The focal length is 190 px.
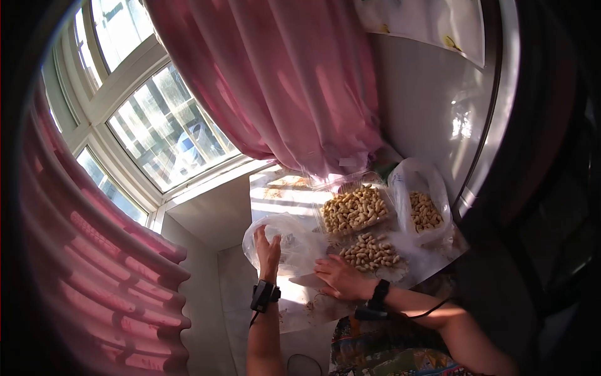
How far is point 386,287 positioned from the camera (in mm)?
340

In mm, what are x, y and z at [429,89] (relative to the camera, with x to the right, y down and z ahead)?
(486, -388, 609)

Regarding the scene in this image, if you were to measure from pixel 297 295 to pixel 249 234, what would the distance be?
0.209m

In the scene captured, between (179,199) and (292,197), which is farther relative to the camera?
(179,199)

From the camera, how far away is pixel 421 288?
0.450m

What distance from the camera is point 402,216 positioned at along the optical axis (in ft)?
1.412

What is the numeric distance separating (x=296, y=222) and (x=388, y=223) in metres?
0.263

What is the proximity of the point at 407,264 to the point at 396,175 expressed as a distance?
24.0 cm

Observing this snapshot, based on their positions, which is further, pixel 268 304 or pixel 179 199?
pixel 179 199

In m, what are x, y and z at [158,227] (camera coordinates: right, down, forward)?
(-0.807, 0.231, 0.757)

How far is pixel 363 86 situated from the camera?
0.591m

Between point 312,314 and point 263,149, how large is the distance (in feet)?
2.080

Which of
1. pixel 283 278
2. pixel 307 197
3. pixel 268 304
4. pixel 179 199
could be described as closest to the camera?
pixel 268 304

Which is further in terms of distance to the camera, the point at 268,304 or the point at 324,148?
the point at 324,148

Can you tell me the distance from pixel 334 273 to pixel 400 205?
9.14 inches

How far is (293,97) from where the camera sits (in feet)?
1.927

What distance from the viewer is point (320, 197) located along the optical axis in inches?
25.34

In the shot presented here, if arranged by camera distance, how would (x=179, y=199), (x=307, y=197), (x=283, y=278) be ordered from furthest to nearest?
(x=179, y=199) → (x=307, y=197) → (x=283, y=278)

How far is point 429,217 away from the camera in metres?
0.464

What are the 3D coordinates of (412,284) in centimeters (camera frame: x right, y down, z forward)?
(25.8, 25.4, 38.9)

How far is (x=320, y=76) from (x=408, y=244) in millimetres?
581

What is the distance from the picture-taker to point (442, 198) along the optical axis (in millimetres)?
445

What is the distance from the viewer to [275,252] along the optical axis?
42.2 cm
